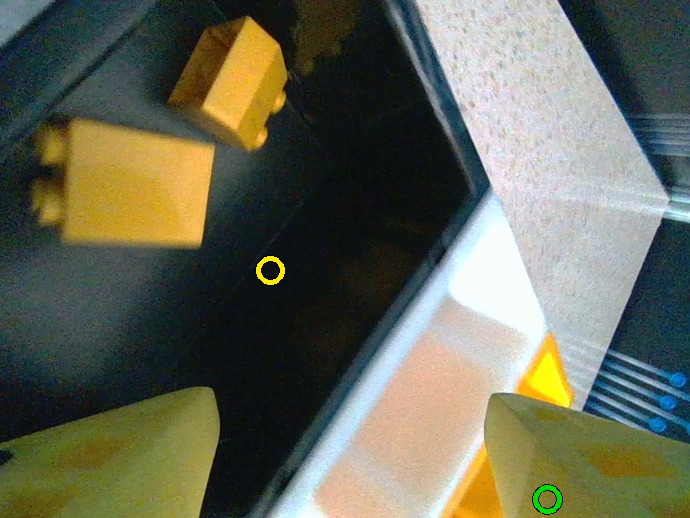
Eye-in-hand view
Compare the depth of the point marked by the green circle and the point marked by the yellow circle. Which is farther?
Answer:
The point marked by the yellow circle
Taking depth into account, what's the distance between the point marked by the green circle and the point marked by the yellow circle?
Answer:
About 13.6 cm
